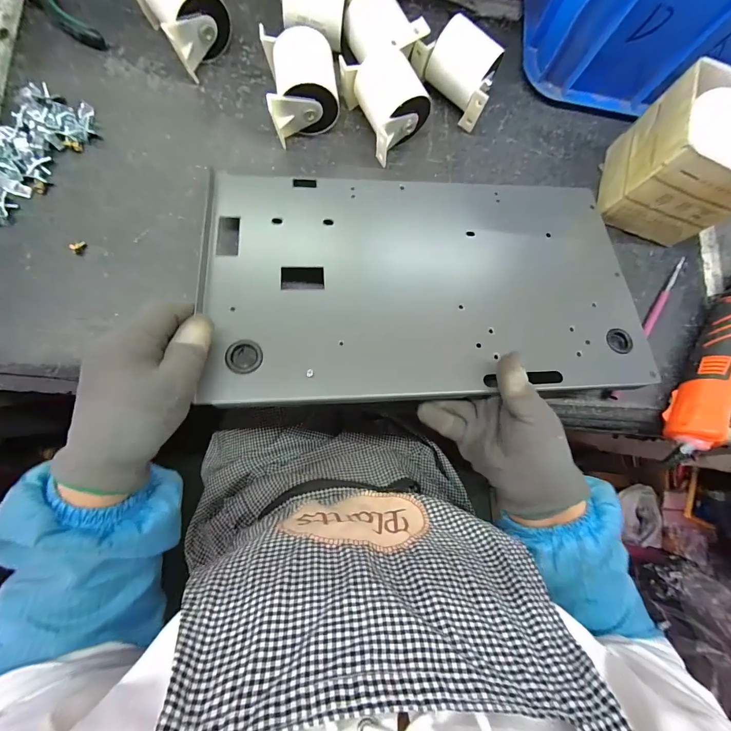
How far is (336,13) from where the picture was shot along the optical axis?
35.9cm

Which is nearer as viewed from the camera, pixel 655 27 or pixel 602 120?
pixel 655 27

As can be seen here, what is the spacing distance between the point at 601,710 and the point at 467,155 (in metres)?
0.48

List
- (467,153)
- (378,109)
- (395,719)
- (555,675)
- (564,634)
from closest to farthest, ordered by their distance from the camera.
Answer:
(395,719)
(555,675)
(564,634)
(378,109)
(467,153)

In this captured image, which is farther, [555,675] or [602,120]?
[602,120]

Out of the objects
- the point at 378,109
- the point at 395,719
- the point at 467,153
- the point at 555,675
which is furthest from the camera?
the point at 467,153

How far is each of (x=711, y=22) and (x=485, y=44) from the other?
22.7cm

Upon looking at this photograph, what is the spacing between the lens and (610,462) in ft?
2.78

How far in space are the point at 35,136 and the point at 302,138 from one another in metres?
0.26

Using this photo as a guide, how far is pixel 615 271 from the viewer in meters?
0.36

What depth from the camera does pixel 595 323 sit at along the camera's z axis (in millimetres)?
349

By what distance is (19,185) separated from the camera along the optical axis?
328 mm

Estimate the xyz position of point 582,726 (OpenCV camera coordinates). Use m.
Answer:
(0.102, 0.170, 0.161)

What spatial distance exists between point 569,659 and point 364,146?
0.47 m

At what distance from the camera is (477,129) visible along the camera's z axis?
0.41 m

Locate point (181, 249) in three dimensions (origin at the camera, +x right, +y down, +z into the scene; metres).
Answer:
(-0.187, -0.118, 0.349)

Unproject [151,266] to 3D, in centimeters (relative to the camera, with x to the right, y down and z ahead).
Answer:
(-21.3, -9.9, 34.0)

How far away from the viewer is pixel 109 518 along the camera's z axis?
0.23 meters

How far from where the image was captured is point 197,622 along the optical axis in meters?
0.19

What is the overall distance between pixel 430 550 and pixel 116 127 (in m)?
0.50

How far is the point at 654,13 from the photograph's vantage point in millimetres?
348

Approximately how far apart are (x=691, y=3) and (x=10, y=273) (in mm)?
710

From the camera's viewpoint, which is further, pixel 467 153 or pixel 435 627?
pixel 467 153
